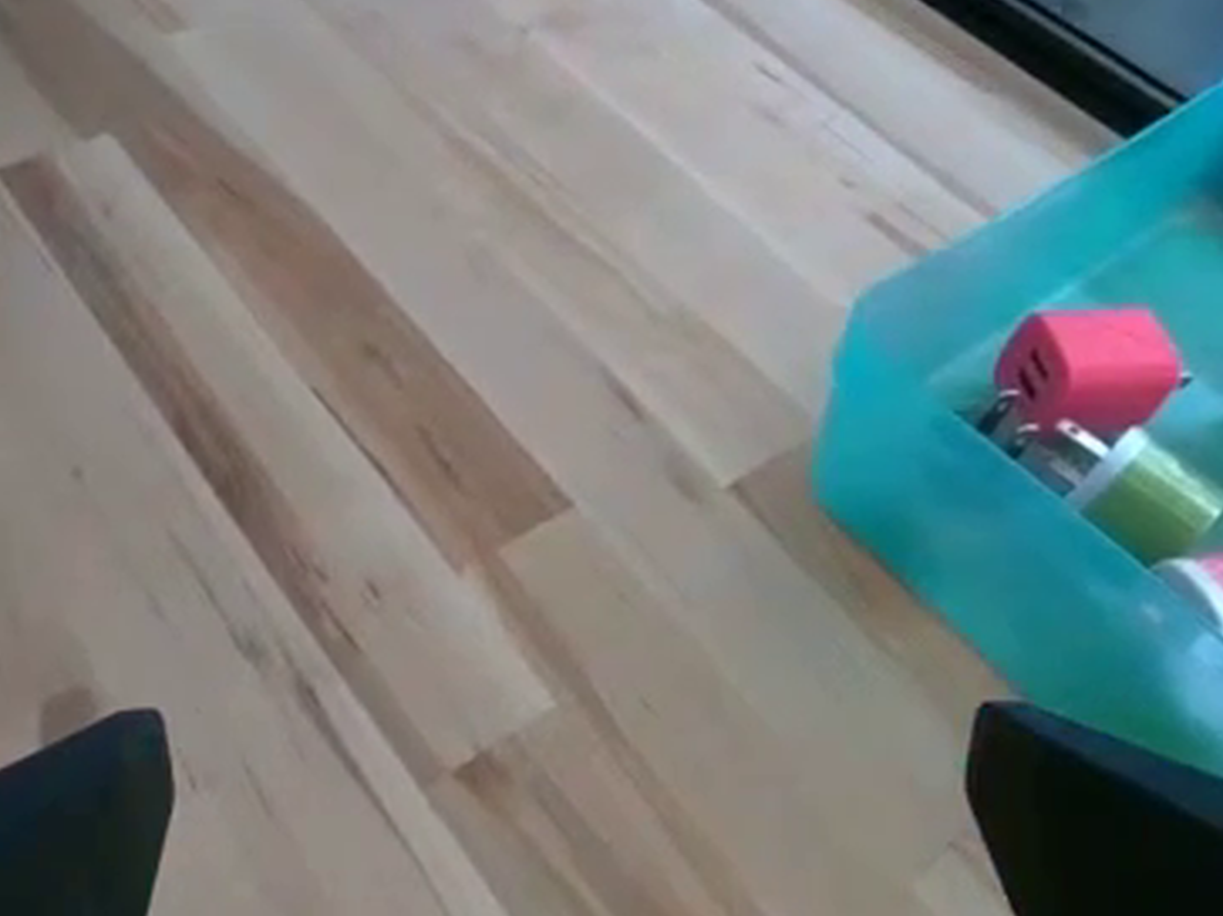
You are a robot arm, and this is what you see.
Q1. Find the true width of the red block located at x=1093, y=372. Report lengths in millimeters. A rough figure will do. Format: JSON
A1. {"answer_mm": 37}

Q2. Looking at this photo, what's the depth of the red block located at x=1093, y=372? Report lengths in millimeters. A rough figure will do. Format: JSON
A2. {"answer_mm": 332}

